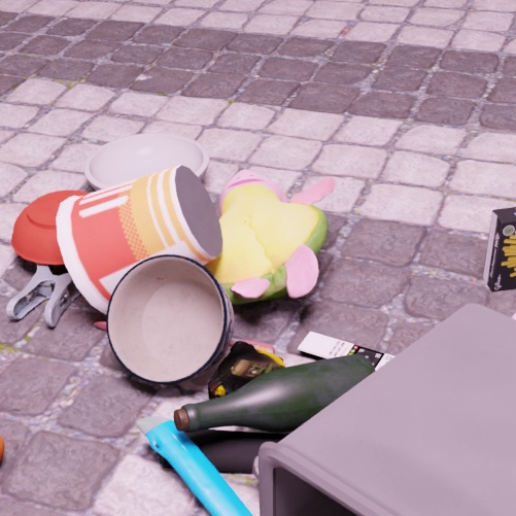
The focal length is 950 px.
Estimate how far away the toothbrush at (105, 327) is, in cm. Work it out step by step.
Edge pixels: (93, 323), (276, 349)
Physical span across the view ~ 17.6 cm
Apparent span = sqrt((276 - 93)**2 + (349 - 323)**2) = 185 px
Distance = focal length * physical span / apparent span = 950 * 17.6 / 185 = 90.4 cm
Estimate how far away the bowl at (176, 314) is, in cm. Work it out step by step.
Edge pixels: (168, 254), (168, 387)
Physical span across the view ~ 12.0 cm
Apparent span = 387 - 254 = 133 px
Distance = focal length * physical span / apparent span = 950 * 12.0 / 133 = 85.7 cm
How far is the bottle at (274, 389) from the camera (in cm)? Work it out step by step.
Edge pixels: (185, 430), (369, 358)
Physical span across the view ~ 16.2 cm
Apparent span = sqrt((369 - 185)**2 + (430 - 358)**2) = 198 px
Distance = focal length * physical span / apparent span = 950 * 16.2 / 198 = 77.7 cm
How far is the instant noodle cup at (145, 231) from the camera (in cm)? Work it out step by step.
Edge pixels: (63, 265), (209, 195)
Physical span across the view ~ 15.7 cm
Apparent span = sqrt((209 - 63)**2 + (265 - 195)**2) = 162 px
Distance = focal length * physical span / apparent span = 950 * 15.7 / 162 = 92.1 cm
